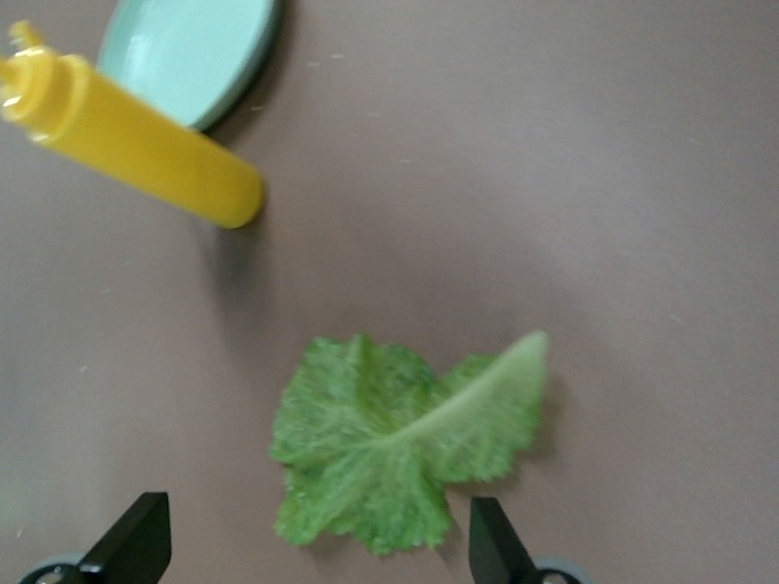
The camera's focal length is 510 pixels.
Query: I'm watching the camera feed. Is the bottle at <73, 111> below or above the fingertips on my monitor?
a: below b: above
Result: b: above
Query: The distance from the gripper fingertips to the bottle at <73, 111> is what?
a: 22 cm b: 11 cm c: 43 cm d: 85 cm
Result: a: 22 cm
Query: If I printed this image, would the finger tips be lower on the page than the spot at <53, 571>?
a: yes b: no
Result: b: no
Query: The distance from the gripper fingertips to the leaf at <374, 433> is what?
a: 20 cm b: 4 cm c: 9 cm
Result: c: 9 cm
